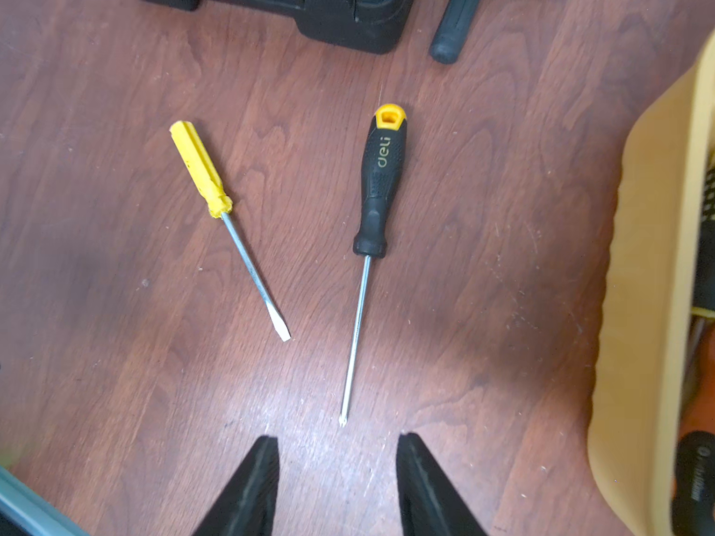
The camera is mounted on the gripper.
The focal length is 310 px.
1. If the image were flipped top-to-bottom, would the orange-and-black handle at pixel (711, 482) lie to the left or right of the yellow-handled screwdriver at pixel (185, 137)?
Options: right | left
right
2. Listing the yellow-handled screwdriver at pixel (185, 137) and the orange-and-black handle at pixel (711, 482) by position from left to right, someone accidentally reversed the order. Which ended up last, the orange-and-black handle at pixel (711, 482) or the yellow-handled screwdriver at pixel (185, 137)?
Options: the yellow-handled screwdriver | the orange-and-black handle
the yellow-handled screwdriver
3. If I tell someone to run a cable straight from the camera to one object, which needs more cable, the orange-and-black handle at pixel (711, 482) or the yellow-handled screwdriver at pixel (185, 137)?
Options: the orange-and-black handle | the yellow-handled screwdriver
the yellow-handled screwdriver
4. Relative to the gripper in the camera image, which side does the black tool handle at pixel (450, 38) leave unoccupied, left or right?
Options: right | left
left
